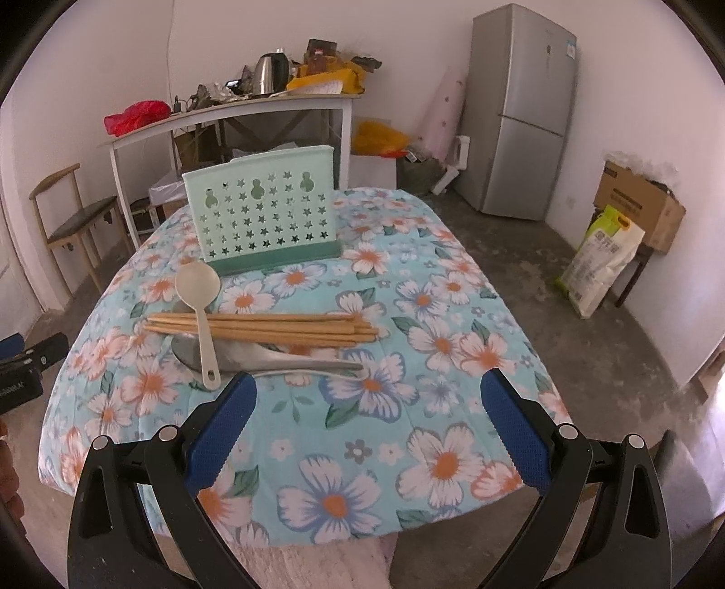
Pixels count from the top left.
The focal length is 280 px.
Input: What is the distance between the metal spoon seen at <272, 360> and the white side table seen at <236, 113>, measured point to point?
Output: 37.4 in
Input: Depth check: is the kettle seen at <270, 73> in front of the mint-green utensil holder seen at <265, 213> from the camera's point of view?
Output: no
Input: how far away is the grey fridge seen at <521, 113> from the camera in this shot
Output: 50.6 in
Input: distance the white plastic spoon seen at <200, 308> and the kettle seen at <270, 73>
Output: 40.6 in
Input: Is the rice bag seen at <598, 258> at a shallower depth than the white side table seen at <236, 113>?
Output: no
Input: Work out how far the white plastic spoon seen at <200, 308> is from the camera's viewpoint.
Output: 10.2 in
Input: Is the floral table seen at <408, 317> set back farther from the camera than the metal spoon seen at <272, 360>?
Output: yes
